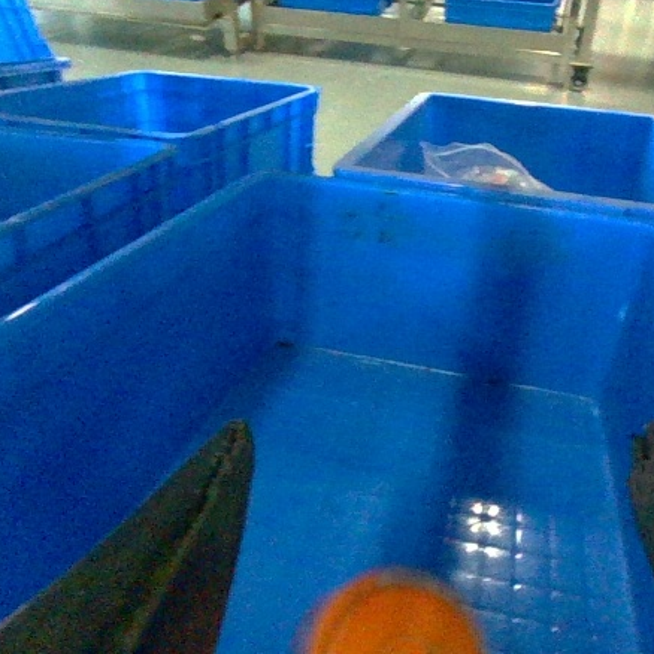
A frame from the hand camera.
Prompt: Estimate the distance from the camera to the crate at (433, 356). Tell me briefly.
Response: 52.1 centimeters, roughly.

